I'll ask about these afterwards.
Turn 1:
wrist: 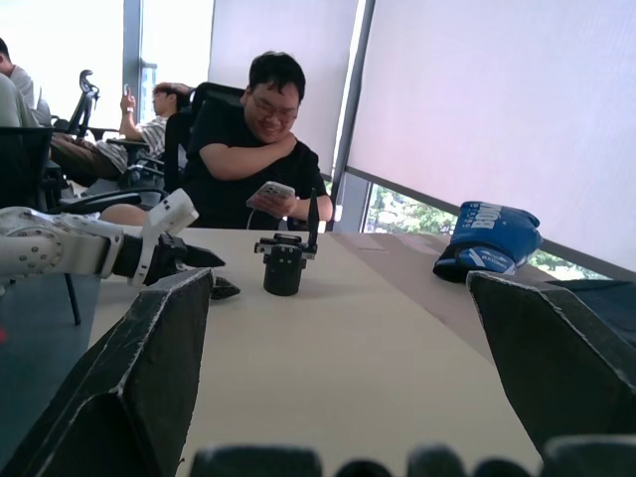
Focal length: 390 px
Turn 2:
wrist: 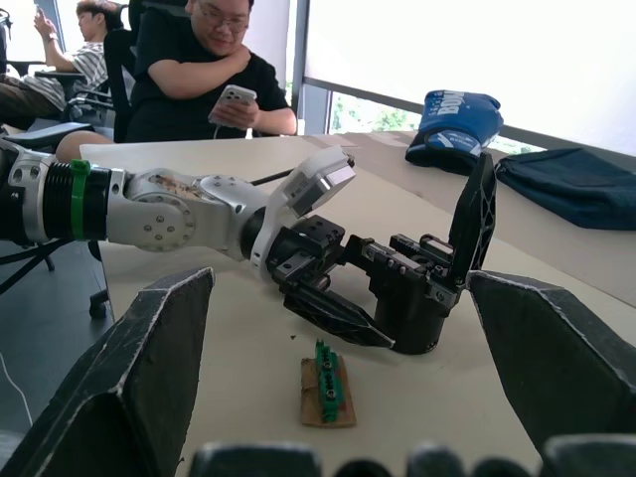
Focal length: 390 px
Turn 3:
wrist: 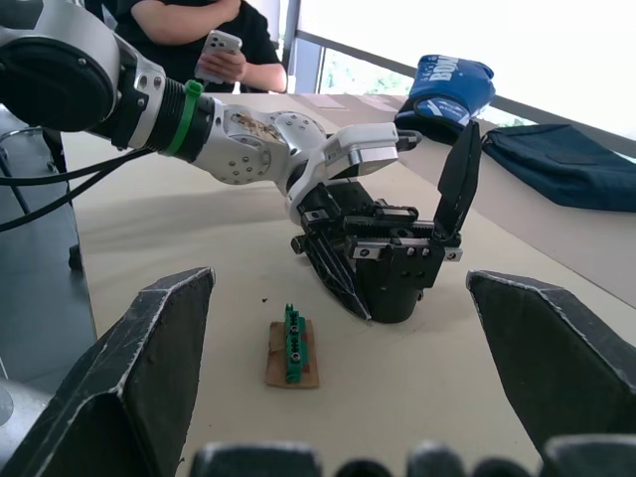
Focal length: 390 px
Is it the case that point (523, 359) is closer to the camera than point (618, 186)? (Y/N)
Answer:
Y
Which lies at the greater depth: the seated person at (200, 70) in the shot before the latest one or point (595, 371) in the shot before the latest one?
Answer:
the seated person at (200, 70) in the shot before the latest one
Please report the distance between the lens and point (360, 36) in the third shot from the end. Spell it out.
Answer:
one hundred fifty-six centimetres
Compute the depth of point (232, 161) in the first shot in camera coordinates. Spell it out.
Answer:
one hundred seventeen centimetres
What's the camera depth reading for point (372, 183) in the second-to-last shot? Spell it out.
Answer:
fifty-nine centimetres
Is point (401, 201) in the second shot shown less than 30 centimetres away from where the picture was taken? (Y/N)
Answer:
N
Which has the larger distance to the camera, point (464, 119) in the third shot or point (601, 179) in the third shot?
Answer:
point (464, 119) in the third shot
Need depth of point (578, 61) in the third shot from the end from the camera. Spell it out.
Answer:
ninety centimetres
